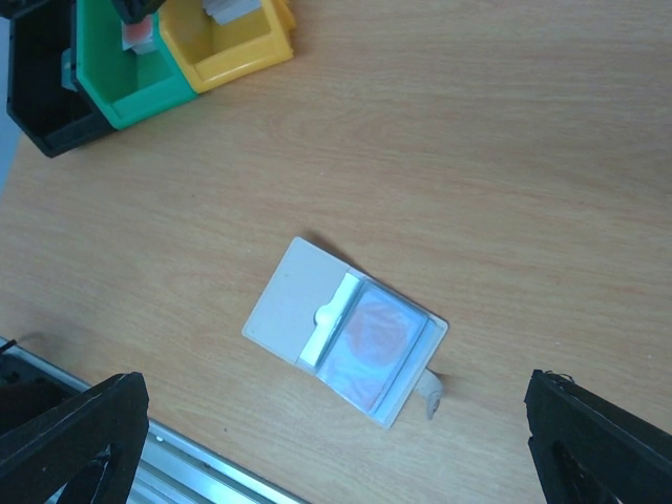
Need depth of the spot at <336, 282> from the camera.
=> 373 mm
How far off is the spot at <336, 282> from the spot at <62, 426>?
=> 309 mm
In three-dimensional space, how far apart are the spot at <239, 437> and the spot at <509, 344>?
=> 264 mm
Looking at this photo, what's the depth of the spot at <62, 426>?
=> 67 mm
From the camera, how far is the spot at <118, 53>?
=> 514 mm
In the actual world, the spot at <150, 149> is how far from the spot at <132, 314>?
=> 200 mm
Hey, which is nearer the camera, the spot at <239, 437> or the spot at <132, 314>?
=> The spot at <239, 437>
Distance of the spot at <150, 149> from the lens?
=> 505 mm
